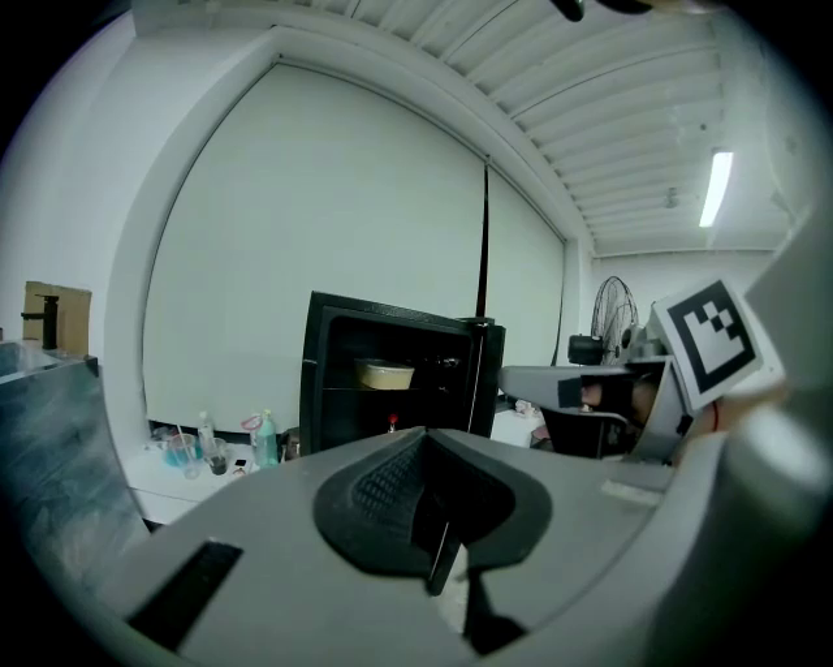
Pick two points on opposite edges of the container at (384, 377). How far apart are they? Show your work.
Real size ≈ 12.5 cm
Edge pixels: (357, 373), (411, 378)
Size in pixels = √((411 − 357)² + (378 − 373)²) = 54 px
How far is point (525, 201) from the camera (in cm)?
171.4
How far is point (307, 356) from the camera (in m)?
0.277
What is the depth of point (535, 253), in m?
1.784
